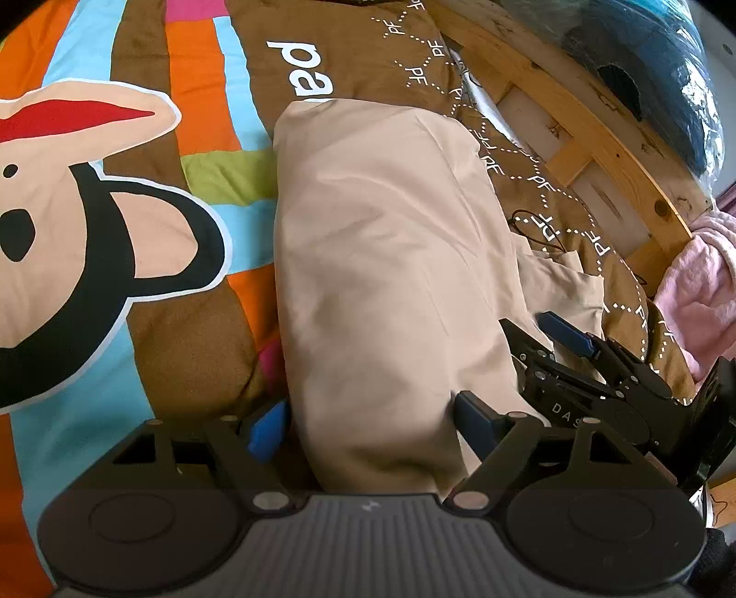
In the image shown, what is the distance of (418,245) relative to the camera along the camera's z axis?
0.508 ft

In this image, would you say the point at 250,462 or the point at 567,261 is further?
the point at 567,261

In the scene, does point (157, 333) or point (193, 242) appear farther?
point (193, 242)

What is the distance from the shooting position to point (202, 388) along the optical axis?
149mm

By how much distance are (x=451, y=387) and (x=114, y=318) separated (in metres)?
0.171

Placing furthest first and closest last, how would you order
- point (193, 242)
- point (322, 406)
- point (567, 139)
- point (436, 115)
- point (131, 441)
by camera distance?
point (567, 139)
point (436, 115)
point (193, 242)
point (322, 406)
point (131, 441)

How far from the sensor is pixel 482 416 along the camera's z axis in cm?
11.0

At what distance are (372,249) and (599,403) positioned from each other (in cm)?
15.6

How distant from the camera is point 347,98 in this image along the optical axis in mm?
341

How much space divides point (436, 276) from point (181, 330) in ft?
0.431

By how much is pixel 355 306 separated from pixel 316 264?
3.0 cm

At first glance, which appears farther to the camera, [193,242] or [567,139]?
[567,139]

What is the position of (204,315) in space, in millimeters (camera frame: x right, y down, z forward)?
(-91, -1, 170)

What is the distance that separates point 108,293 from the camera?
0.476ft

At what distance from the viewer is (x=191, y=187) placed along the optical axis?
0.210 metres

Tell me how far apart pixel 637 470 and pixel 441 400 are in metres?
0.081

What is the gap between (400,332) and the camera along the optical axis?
0.440 feet

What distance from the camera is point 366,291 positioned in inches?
5.56

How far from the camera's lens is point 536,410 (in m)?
0.183

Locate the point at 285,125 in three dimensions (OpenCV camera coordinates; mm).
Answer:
(-64, -142, 218)

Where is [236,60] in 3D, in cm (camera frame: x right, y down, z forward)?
(-14.7, -27.9, 26.9)

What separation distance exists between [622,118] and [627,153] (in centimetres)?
6.9

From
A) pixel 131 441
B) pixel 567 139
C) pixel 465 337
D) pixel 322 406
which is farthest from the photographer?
pixel 567 139
